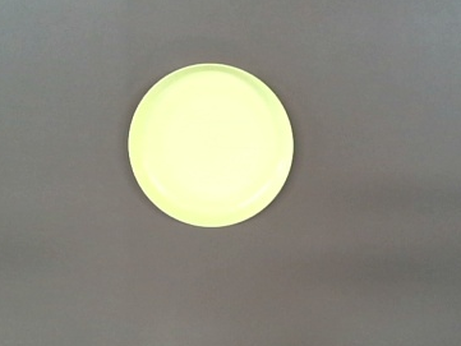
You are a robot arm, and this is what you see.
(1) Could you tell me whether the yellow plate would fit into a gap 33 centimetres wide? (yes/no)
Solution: yes
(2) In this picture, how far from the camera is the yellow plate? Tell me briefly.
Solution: The yellow plate is at a depth of 56.1 centimetres.
